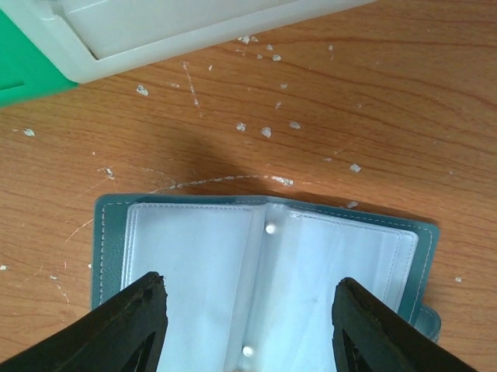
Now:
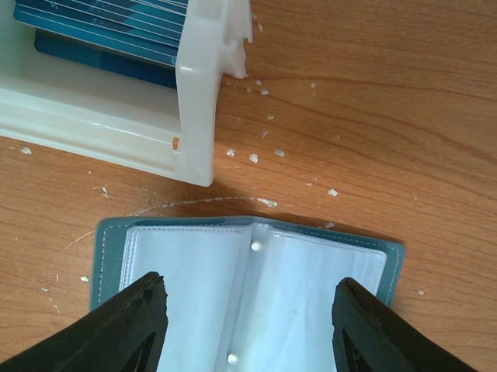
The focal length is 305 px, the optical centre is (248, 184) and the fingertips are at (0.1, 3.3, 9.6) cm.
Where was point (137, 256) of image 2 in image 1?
[137, 236]
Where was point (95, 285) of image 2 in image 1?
[96, 267]
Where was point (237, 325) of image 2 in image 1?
[251, 314]
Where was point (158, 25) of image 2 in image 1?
out of view
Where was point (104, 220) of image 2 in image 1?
[103, 196]
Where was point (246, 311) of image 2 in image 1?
[261, 299]
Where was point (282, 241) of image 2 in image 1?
[299, 222]
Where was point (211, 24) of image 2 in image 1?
out of view
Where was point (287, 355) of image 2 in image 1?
[307, 347]
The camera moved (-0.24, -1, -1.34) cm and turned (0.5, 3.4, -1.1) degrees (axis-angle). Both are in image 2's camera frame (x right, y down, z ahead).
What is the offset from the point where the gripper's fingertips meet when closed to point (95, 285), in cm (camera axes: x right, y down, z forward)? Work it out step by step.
Same point in image 1: (96, 267)
Lens distortion: small
With the camera's turn undone = (96, 267) rotated by (-0.5, -3.4, 1.1) degrees = (71, 269)
Parallax in x = 71 - 95 = -24 px
Pixels from centre = 71 - 248 = -177 px
Depth = (focal length × move right - pixels from centre × move ahead) / parallax = (305 × (-0.24) - (-177) × (-1.34)) / (-24) = (-73.2 - 237.18) / (-24) = -310.38 / (-24) = 12.9 cm
Right of the camera = (x - centre x) × depth / focal length = (95 - 248) × 12.9 / 305 = -6.5 cm
Down from the camera = (y - centre y) × depth / focal length = (285 - 184) × 12.9 / 305 = 4.3 cm
Offset = (right, down, depth) - fingertips = (-6.5, 4.3, 12.9) - (0.1, 3.3, 9.6) = (-6.6, 1.0, 3.3) cm
Would the fingertips close on that exact spot? no
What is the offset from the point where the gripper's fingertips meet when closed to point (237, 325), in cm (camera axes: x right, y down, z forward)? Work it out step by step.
Same point in image 1: (251, 314)
Lens distortion: small
With the camera's turn undone = (251, 314) rotated by (-0.5, -3.4, 1.1) degrees = (230, 317)
Parallax in y = 317 - 325 = -8 px, too small to triangulate
Depth by eye ≈ 16.7 cm
Right of the camera = (x - centre x) × depth / focal length = (237 - 248) × 16.7 / 305 = -0.6 cm
Down from the camera = (y - centre y) × depth / focal length = (325 - 184) × 16.7 / 305 = 7.7 cm
Offset = (right, down, depth) - fingertips = (-0.6, 7.7, 16.7) - (0.1, 3.3, 9.6) = (-0.7, 4.4, 7.1) cm
Would the fingertips close on that exact spot? no
